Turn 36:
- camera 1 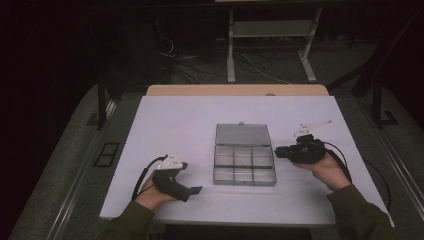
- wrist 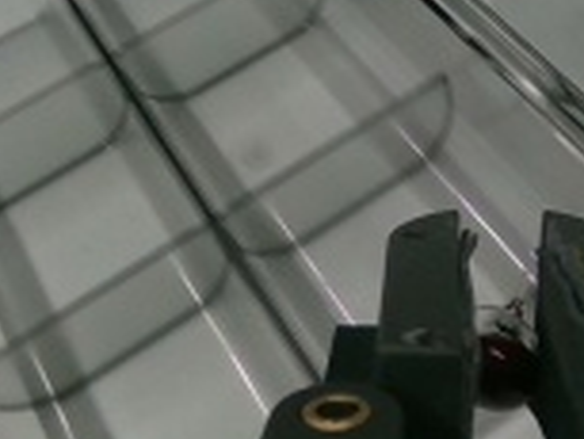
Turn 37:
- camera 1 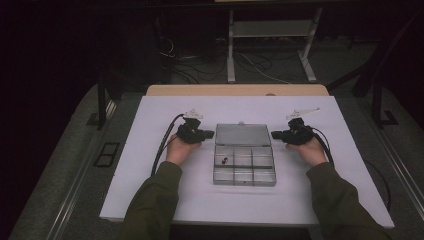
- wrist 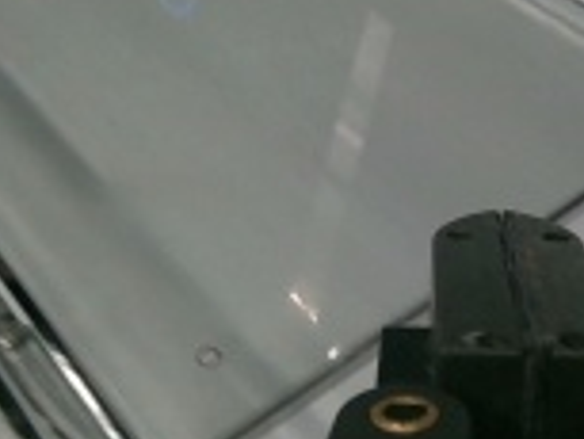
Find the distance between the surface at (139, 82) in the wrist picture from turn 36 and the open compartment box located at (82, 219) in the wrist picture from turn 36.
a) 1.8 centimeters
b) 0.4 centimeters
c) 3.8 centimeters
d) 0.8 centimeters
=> c) 3.8 centimeters
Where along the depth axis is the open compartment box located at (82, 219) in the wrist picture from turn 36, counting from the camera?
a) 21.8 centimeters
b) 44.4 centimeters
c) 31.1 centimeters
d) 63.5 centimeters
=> a) 21.8 centimeters
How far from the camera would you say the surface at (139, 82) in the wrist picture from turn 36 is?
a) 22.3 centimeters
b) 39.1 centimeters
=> a) 22.3 centimeters
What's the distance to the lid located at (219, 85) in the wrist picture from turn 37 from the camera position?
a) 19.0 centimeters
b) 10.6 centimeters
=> a) 19.0 centimeters
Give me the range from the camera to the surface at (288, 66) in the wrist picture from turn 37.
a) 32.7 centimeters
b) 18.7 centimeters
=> b) 18.7 centimeters
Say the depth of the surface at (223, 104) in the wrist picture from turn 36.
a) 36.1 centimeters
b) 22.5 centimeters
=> b) 22.5 centimeters
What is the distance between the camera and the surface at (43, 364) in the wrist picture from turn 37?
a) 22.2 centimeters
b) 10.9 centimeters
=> b) 10.9 centimeters
